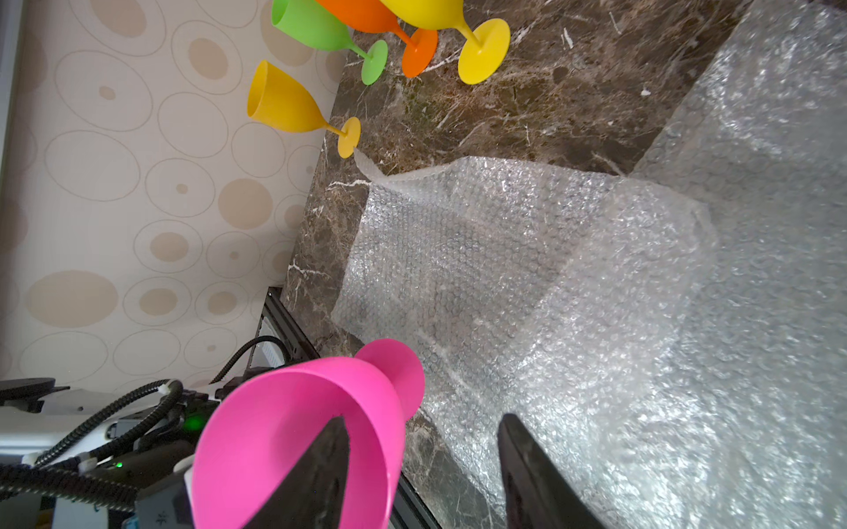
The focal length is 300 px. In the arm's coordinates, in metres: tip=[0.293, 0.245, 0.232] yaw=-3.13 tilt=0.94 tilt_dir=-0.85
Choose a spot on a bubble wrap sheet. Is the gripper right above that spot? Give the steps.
Bubble wrap sheet: pixel (633, 311)
Where the gripper would land: (590, 368)
Offset right in the image ≈ 0.036 m
Offset up in the image ≈ 0.044 m
Image right, in the arm's axes = (cos(yaw), sin(yaw)) = (cos(-3.13), sin(-3.13)) = (-1.000, -0.012)
Image up, in the arm's axes = (-sin(yaw), cos(yaw)) = (0.012, -1.000)
Move = offset right · image right + offset up · image up = 0.036 · (-1.000, -0.012) + 0.044 · (0.012, -1.000) = (-0.035, -0.044) m
New position = tip + move = (0.293, 0.245) + (-0.035, -0.044) = (0.258, 0.201) m
Length of the move = √((-0.035)² + (-0.044)²) = 0.056 m
Lined up (within 0.02 m)? 0.056 ≥ 0.02, so no
